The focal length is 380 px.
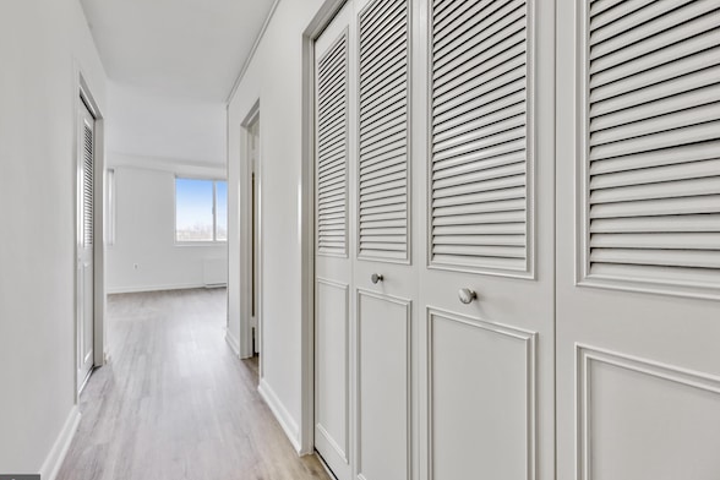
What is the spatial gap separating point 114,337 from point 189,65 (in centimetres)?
296

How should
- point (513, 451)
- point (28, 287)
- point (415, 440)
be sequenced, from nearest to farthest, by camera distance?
point (513, 451), point (415, 440), point (28, 287)

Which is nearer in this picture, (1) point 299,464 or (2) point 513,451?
(2) point 513,451

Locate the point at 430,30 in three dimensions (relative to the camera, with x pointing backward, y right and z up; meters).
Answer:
(-1.13, 0.20, 0.61)

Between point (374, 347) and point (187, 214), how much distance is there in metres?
7.74

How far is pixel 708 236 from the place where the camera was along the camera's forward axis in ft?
1.92

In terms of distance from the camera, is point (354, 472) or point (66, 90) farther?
point (66, 90)

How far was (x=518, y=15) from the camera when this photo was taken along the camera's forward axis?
33.8 inches

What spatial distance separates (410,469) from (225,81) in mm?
3546

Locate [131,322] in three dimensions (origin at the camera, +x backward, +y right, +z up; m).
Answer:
(-4.80, -2.92, -1.05)

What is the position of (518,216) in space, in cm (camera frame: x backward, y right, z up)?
(-87, 35, 5)

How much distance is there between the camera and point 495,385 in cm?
94

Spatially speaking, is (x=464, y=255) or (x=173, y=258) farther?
(x=173, y=258)

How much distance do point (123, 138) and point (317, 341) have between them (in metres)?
5.39

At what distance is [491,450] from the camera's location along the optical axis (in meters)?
0.95

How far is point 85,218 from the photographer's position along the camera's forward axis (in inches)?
116

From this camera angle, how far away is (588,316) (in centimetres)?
73

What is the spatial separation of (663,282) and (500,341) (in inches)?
14.8

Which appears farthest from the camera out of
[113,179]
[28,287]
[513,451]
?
[113,179]

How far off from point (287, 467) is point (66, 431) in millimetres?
1202

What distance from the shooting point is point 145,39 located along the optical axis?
2822 mm

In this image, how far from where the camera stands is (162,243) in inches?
305

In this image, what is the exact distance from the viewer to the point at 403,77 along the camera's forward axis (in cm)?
126
